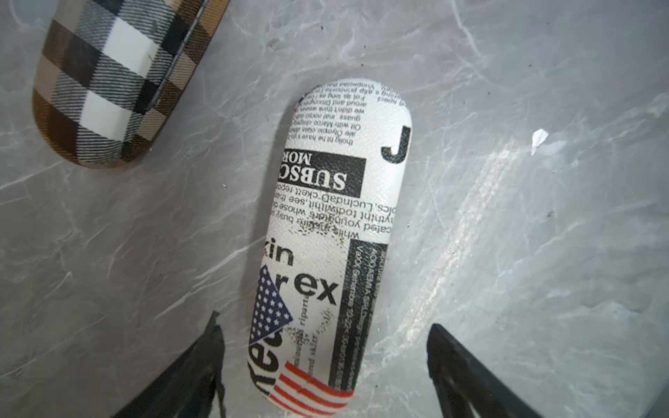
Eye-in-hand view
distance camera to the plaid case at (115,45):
4 inches.
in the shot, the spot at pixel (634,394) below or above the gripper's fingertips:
Below.
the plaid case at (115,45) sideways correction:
4 inches left.
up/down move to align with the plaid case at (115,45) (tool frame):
4 inches up.
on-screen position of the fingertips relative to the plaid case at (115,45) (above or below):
Below.
